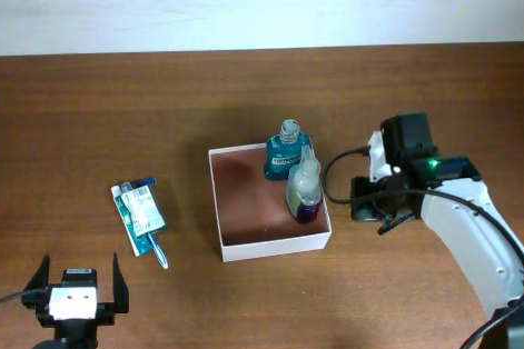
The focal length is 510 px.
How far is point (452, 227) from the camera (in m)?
0.55
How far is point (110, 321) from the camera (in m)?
0.74
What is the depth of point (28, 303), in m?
0.70
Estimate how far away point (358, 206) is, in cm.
76.9
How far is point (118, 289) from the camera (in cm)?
71.7
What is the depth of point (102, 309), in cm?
70.0
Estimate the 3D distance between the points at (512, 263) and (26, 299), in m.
0.59
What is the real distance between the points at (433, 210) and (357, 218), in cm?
19.4
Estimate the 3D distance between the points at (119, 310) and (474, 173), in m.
0.52
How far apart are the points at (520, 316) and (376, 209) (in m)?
0.34
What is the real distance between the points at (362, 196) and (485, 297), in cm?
30.3
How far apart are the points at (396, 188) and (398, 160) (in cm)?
7.0
